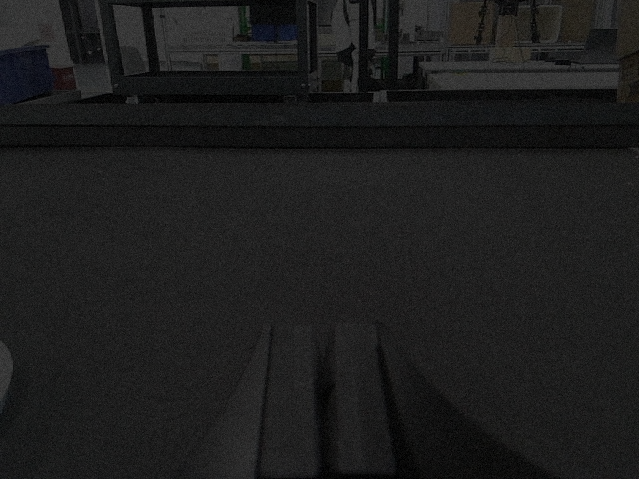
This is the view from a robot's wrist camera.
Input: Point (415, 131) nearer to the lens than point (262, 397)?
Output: No.
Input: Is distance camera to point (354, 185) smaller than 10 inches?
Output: No.
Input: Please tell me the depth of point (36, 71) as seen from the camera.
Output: About 67.9 inches.
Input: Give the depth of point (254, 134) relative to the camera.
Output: About 37.0 inches.
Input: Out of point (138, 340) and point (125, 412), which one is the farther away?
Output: Point (138, 340).
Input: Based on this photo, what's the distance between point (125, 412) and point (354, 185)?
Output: About 19.1 inches.
